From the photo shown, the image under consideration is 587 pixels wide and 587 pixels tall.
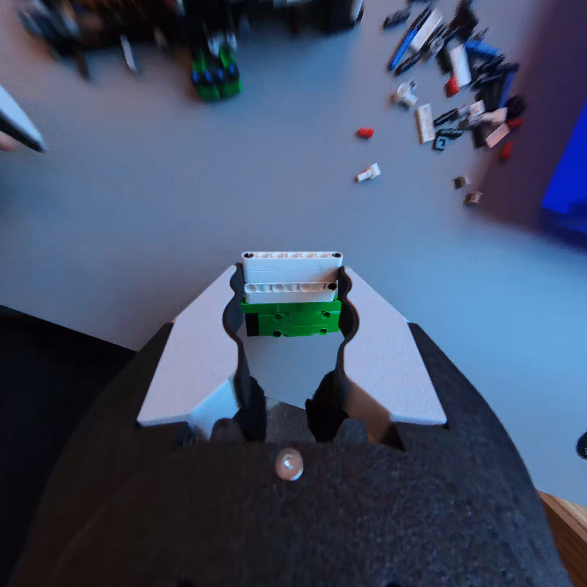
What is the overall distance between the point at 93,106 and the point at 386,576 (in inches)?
10.80

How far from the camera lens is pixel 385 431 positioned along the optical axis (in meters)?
0.064

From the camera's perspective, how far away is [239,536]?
0.041 metres

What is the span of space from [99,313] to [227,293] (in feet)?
0.528

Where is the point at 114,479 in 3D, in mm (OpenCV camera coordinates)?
(-37, 38, 51)

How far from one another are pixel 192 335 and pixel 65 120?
0.211 meters

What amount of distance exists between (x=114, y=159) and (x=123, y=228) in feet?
0.163

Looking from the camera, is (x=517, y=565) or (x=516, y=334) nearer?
(x=517, y=565)

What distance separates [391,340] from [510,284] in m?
0.187

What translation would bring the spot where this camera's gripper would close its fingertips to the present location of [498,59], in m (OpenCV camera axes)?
(0.142, -0.146, 0.017)

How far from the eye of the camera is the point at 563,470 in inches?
9.22

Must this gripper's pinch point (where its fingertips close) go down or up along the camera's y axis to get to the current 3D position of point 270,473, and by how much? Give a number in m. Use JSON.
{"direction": "down", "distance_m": 0.050}

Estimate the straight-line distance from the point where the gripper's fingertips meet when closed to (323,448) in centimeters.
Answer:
11.1

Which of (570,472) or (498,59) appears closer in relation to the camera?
(498,59)

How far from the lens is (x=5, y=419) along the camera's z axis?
17.0 centimetres

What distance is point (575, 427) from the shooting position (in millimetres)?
226

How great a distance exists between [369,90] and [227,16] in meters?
0.100

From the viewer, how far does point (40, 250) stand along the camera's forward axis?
19.3cm

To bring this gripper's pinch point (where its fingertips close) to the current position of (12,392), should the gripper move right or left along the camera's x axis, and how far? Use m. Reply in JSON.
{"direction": "left", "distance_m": 0.202}

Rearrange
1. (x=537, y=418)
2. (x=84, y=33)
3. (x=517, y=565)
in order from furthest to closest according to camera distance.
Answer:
(x=537, y=418)
(x=84, y=33)
(x=517, y=565)

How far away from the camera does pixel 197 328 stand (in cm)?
8.9

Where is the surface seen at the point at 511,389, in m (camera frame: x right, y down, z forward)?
(0.194, 0.085, 0.218)

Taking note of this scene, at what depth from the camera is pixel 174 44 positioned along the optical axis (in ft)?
0.560

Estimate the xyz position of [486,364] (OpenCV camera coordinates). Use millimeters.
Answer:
(167, 62, 214)

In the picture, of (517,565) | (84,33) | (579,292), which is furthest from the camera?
(579,292)

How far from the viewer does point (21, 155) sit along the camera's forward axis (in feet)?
0.593

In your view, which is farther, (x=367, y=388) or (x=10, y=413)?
(x=10, y=413)
